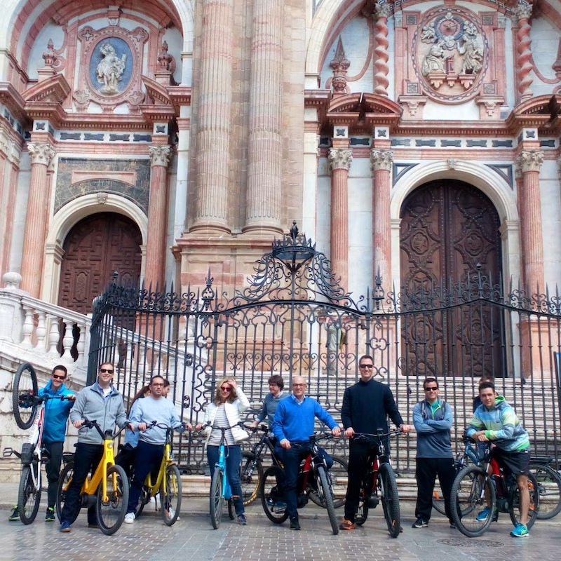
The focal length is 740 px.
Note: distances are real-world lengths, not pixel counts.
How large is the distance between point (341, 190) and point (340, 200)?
0.91ft

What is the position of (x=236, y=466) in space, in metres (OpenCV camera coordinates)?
(-0.47, 1.99, 7.87)

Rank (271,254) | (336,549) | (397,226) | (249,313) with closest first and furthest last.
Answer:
(336,549), (271,254), (249,313), (397,226)

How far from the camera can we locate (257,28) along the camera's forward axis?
17078mm

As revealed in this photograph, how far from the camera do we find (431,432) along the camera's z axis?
25.6ft

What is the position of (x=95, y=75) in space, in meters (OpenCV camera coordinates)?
(-5.12, -5.68, 20.42)

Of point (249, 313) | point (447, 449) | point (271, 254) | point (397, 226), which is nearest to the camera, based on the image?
point (447, 449)

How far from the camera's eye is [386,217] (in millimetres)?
18906

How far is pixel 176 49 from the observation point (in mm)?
20469

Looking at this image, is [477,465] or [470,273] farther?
[470,273]

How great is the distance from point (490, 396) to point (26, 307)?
8331 mm

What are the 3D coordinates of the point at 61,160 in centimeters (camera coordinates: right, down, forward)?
(-587, -320, 1977)

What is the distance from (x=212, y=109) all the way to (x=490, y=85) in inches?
326

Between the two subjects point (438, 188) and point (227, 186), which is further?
point (438, 188)

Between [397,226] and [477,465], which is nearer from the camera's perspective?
[477,465]

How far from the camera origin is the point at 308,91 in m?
17.9

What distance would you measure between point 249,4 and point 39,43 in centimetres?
676

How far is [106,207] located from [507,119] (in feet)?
35.7

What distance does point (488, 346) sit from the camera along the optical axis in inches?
756

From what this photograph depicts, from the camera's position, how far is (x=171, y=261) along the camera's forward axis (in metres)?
18.9

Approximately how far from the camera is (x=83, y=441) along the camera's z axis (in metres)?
7.55

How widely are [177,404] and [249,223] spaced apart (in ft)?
17.4

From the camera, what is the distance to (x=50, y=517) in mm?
7844
